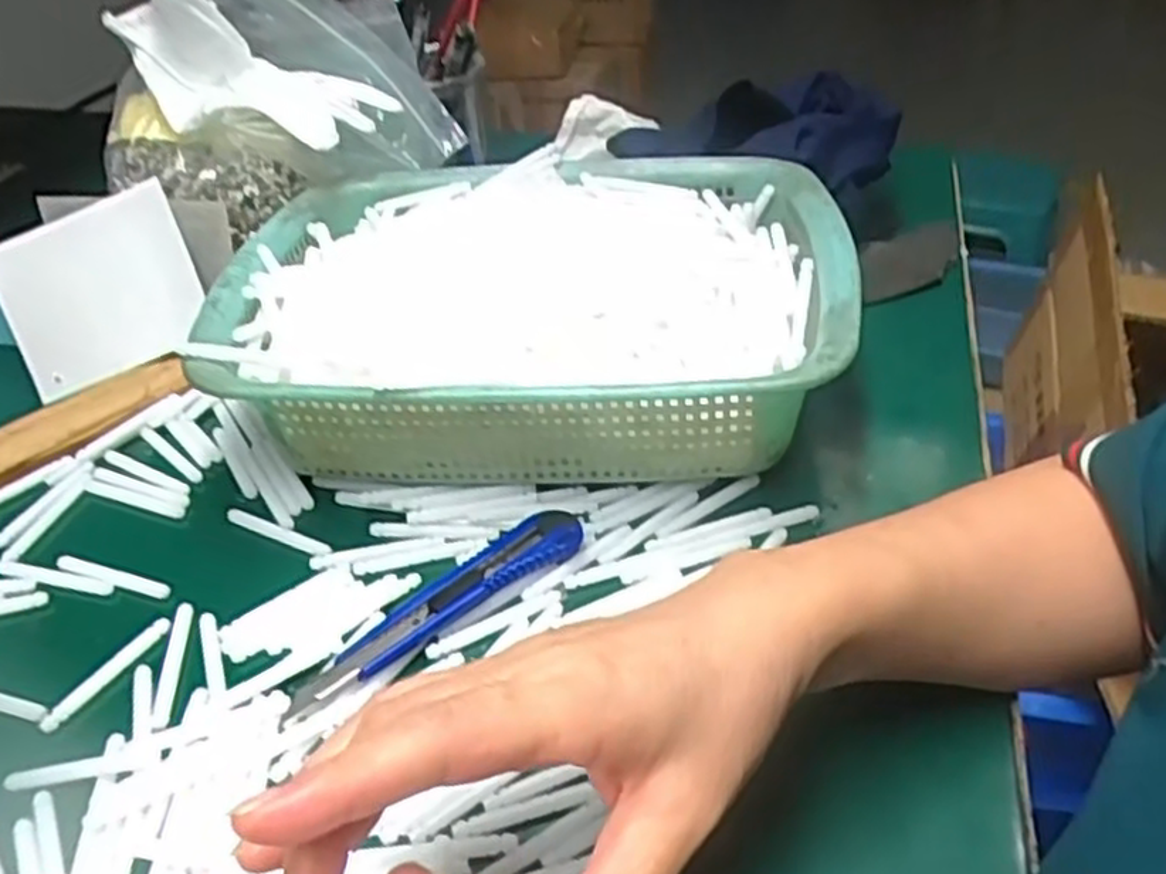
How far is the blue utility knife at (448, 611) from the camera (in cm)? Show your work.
Edges: (283, 716), (581, 523)
Physical span across the line of sight ≈ 14.5 cm
Span in pixels = √((581 - 283)² + (716 - 523)²) = 355 px
Focal length ≈ 950 px
Distance from the camera = focal length × physical span / span in pixels = 950 × 14.5 / 355 = 38.8 cm
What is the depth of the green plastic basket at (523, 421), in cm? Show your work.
Edges: (194, 323), (861, 319)
Physical span across the line of sight ≈ 34.0 cm
Span in pixels = √((861 - 194)² + (323 - 319)²) = 667 px
Distance from the camera = focal length × physical span / span in pixels = 950 × 34.0 / 667 = 48.4 cm
